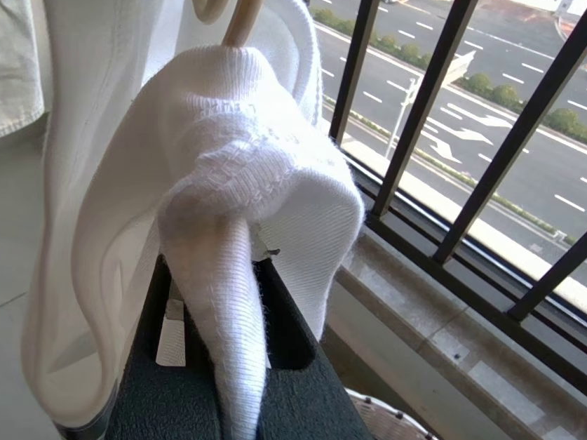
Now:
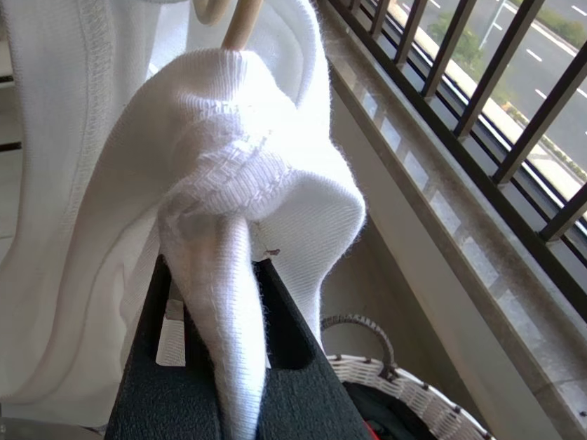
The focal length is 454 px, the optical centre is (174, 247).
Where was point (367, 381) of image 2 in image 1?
hidden
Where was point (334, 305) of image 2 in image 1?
hidden
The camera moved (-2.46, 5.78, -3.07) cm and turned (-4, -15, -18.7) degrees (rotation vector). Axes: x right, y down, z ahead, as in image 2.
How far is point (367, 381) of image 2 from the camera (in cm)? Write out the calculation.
Same point in image 1: hidden, so can't triangulate
Depth by eye ≈ 63.4 cm
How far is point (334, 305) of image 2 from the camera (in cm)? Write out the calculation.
Same point in image 1: hidden, so can't triangulate
Depth by eye ≈ 107.2 cm
